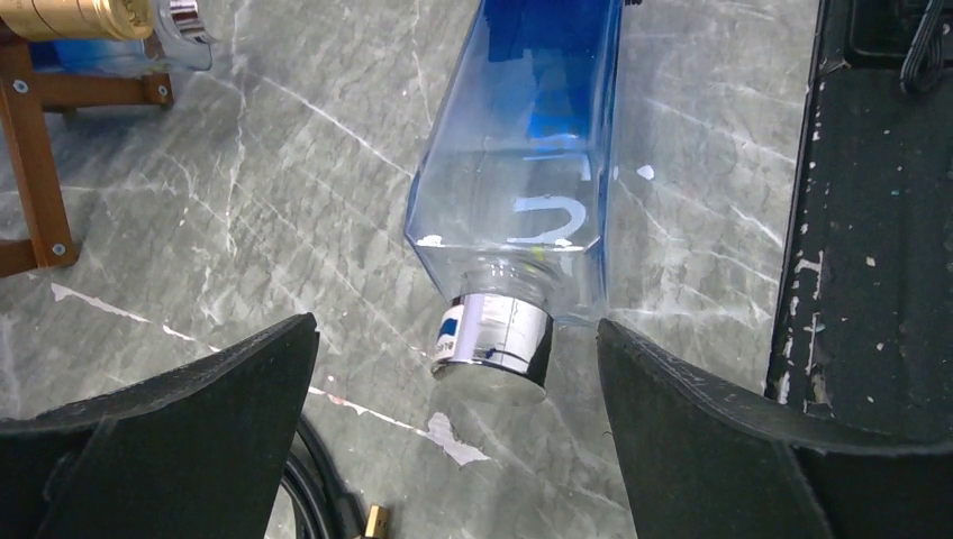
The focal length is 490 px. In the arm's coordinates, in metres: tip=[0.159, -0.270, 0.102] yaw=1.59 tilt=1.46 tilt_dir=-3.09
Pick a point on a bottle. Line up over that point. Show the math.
Bottle: at (505, 225)
Spot straight below the gripper: (455, 329)
Offset right in the image ≈ 0.019 m
Offset up in the image ≈ 0.023 m
Image right, in the arm's axes = (cos(yaw), sin(yaw)) = (cos(1.59), sin(1.59)) = (-0.019, 1.000)
Image up, in the arm's axes = (-sin(yaw), cos(yaw)) = (-1.000, -0.019)
Move = offset right · image right + offset up · image up = 0.019 · (-0.019, 1.000) + 0.023 · (-1.000, -0.019) = (-0.023, 0.019) m
Goal = tip + move = (0.159, -0.270) + (-0.023, 0.019) = (0.136, -0.251) m
Distance to move = √((-0.023)² + 0.019²) = 0.030 m
Already lined up (within 0.02 m)? 0.030 ≥ 0.02, so no
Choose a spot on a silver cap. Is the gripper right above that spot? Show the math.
Silver cap: at (495, 339)
Spot straight below the gripper: (455, 329)
Offset right in the image ≈ 0.015 m
Offset up in the image ≈ -0.009 m
Image right, in the arm's axes = (cos(yaw), sin(yaw)) = (cos(1.59), sin(1.59)) = (-0.019, 1.000)
Image up, in the arm's axes = (-sin(yaw), cos(yaw)) = (-1.000, -0.019)
Move = offset right · image right + offset up · image up = 0.015 · (-0.019, 1.000) + (-0.009) · (-1.000, -0.019) = (0.009, 0.015) m
Goal = tip + move = (0.159, -0.270) + (0.009, 0.015) = (0.168, -0.255) m
Distance to move = √(0.009² + 0.015²) = 0.017 m
Lined up (within 0.02 m)? 0.017 < 0.02, so yes
